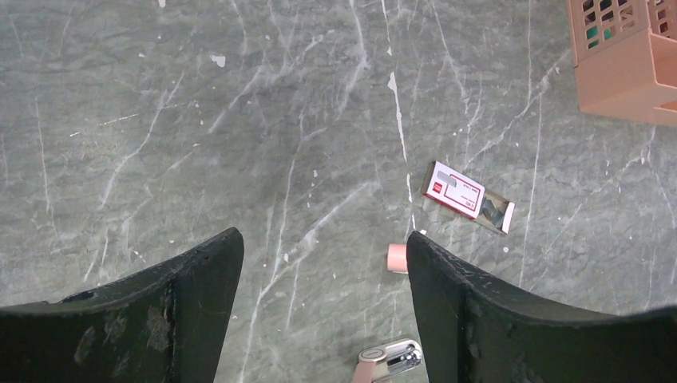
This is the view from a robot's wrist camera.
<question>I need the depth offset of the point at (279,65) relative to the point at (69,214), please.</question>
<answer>2.9 inches</answer>
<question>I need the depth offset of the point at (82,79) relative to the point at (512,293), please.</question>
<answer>7.6 inches</answer>
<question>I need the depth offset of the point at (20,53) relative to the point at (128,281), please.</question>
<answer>7.0 inches</answer>
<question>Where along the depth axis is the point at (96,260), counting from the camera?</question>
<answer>10.3 inches</answer>
